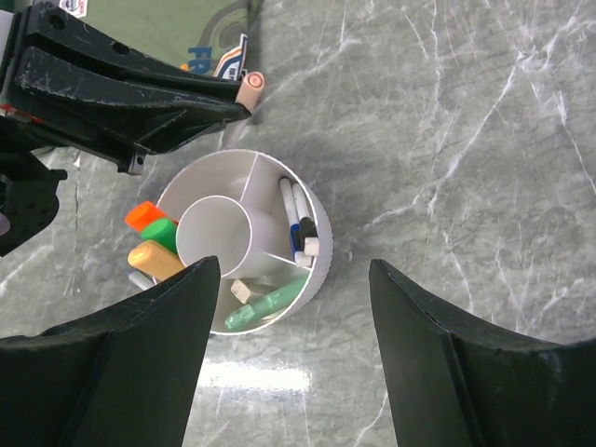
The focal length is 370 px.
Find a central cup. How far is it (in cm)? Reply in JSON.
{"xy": [220, 227], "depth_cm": 32.9}
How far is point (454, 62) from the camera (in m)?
0.36
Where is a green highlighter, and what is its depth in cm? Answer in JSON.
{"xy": [160, 232], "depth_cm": 27.7}
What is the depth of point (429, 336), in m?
0.08
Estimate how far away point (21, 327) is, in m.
0.45
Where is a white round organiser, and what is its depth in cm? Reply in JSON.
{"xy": [249, 182], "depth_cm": 30.0}
